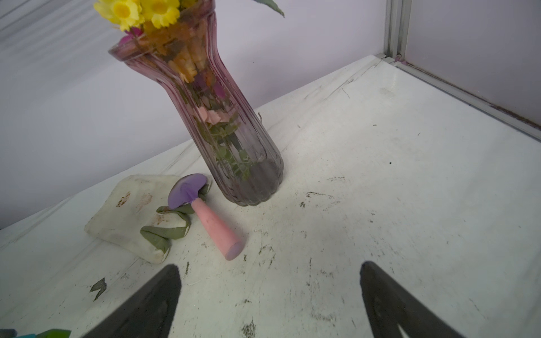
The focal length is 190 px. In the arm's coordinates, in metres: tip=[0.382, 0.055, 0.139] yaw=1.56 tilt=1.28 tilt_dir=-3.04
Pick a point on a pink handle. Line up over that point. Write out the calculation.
Pink handle: at (224, 237)
Spot straight below the gripper: (314, 316)
Gap right in the image ≈ -0.091 m
Gap up in the image ≈ 0.075 m
Image right, in the arm's axes = (cos(yaw), sin(yaw)) = (cos(1.56), sin(1.56)) = (0.011, 1.000)
Image up, in the arm's axes = (-sin(yaw), cos(yaw)) = (-1.000, 0.011)
Move = gap right × image right + gap up × image up = -0.091 × (0.011, 1.000) + 0.075 × (-1.000, 0.011) = (-0.076, -0.090) m
New position = tip + move = (0.382, 0.055) + (-0.076, -0.090) = (0.306, -0.035) m
Length of the move = √((-0.076)² + (-0.090)²) = 0.118 m
Lined up to begin with (within 0.02 m)? 0.118 ≥ 0.02, so no
